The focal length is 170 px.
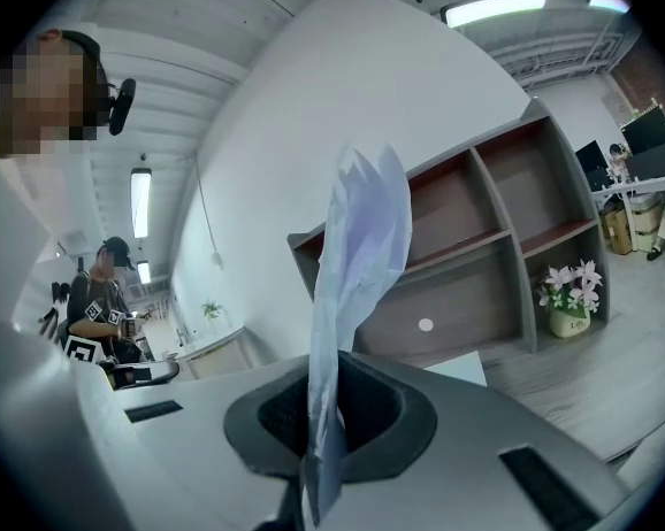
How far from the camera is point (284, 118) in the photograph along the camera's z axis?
27.93 inches

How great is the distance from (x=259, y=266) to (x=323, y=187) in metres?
0.60

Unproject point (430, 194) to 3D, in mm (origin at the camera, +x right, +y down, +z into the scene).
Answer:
(293, -213, 458)

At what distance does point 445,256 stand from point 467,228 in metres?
0.15

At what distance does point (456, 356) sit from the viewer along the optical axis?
1.476 ft

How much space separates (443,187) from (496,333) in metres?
0.49

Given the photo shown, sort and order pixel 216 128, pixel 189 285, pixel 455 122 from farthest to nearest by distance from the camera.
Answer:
1. pixel 189 285
2. pixel 216 128
3. pixel 455 122

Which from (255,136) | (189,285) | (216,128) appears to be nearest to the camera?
(255,136)

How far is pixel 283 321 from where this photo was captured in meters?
0.95

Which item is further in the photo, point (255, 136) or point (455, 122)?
point (255, 136)

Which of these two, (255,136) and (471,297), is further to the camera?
(255,136)

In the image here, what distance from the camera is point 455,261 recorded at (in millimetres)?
454

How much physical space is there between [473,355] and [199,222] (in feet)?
6.95

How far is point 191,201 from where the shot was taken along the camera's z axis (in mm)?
1542

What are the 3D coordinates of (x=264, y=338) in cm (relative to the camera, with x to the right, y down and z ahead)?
(-48.1, 50.9, 112.2)

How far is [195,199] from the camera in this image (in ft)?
4.83

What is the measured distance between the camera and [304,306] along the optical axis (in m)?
0.84

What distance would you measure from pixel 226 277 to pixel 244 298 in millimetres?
285

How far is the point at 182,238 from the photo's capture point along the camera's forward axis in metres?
1.92

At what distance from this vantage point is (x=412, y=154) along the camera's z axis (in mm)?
464

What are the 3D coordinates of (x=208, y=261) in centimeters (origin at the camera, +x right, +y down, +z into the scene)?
(-116.0, -4.1, 144.7)

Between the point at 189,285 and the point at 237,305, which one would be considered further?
the point at 189,285

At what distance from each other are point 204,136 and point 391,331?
2211 mm
